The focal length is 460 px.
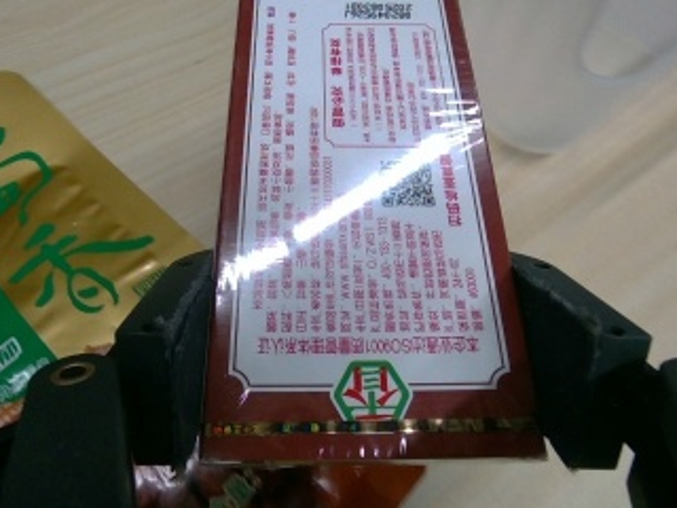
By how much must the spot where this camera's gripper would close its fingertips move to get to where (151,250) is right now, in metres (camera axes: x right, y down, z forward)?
(-0.073, -0.009, 0.052)

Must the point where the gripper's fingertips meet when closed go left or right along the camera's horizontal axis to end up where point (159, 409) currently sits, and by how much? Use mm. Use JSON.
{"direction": "left", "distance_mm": 31}

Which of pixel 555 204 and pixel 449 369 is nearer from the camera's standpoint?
pixel 449 369

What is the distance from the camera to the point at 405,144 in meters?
0.102

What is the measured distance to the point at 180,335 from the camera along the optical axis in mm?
71

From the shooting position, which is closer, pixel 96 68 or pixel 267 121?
pixel 267 121

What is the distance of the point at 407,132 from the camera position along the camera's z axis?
0.342ft

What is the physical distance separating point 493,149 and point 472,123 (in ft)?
0.349

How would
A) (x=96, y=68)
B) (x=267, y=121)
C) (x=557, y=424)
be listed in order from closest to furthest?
(x=557, y=424) < (x=267, y=121) < (x=96, y=68)

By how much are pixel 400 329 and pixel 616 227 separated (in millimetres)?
150

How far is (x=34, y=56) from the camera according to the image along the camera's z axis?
209 millimetres

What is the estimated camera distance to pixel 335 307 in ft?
0.285

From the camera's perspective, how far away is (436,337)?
0.086m

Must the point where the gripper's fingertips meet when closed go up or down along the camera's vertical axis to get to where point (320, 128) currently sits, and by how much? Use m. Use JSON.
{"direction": "up", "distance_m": 0.036}

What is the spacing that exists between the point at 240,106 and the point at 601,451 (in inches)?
3.81

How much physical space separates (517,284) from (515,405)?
0.89 inches

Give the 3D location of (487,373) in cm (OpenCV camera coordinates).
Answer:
(2.7, 2.1, 8.4)

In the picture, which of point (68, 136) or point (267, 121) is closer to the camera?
point (267, 121)

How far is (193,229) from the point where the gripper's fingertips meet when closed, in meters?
0.088

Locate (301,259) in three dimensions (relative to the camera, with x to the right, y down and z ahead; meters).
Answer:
(-0.007, 0.001, 0.090)

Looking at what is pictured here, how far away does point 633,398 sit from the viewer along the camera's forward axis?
0.226ft

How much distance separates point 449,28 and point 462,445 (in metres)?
0.106

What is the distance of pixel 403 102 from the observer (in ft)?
0.360

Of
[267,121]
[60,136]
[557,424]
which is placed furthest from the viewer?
[60,136]

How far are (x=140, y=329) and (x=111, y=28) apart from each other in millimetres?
213

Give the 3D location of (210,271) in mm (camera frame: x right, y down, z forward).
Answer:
(-25, 4, 89)

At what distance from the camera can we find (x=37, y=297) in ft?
0.495
